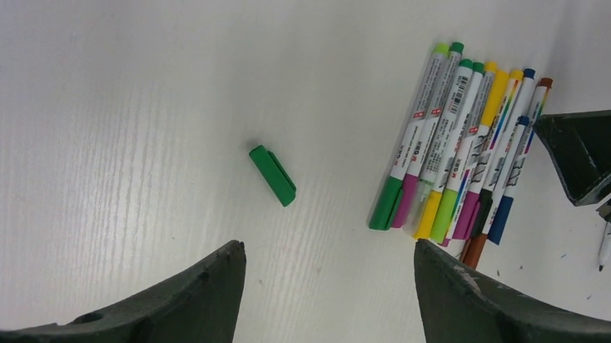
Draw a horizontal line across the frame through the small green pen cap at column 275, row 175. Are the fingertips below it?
Yes.
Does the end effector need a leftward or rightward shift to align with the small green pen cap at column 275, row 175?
Left, no doubt.
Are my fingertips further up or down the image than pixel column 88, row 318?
The fingertips are further up in the image.
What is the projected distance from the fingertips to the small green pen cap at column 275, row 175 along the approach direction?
Approx. 81 millimeters.
